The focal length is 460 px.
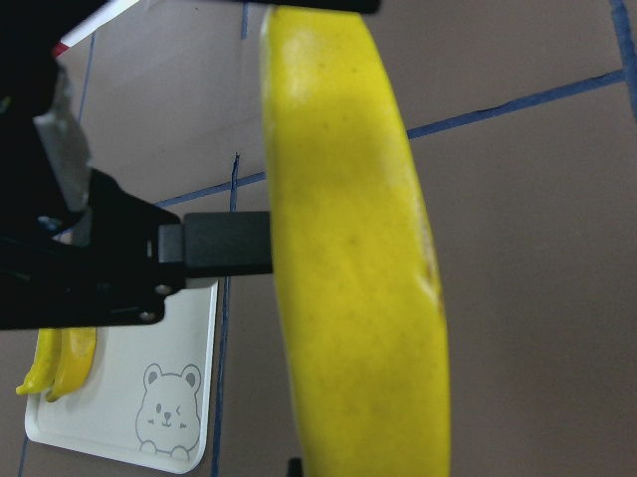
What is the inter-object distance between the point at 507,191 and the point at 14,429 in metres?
0.783

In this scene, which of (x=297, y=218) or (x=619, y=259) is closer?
(x=297, y=218)

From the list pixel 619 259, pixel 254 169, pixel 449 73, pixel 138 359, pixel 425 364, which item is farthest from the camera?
pixel 138 359

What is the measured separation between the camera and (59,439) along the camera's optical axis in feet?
2.054

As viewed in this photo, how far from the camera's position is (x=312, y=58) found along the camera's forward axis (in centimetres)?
13.6

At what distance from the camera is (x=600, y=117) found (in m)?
0.338

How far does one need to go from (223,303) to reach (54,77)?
0.400 metres

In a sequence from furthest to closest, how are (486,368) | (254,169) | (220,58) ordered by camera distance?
1. (220,58)
2. (254,169)
3. (486,368)

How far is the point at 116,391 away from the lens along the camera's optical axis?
1.911 ft

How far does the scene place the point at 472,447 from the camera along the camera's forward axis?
33.6 centimetres

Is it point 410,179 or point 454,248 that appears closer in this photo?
point 410,179

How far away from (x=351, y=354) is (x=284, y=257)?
1.20 inches

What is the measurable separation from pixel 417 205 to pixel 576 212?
263 millimetres

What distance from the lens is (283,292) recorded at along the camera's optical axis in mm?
120

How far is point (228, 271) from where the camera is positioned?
204 millimetres

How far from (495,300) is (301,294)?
0.275m

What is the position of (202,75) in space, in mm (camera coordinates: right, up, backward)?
(-163, 226, -640)

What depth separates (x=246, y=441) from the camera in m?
0.454

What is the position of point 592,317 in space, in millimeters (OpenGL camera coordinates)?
(185, -55, -312)

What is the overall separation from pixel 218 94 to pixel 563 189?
0.441 m

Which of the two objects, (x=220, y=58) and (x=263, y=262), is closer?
(x=263, y=262)

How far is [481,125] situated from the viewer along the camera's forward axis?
38.9 cm

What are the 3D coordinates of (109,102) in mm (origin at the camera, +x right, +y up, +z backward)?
(-354, 227, -776)
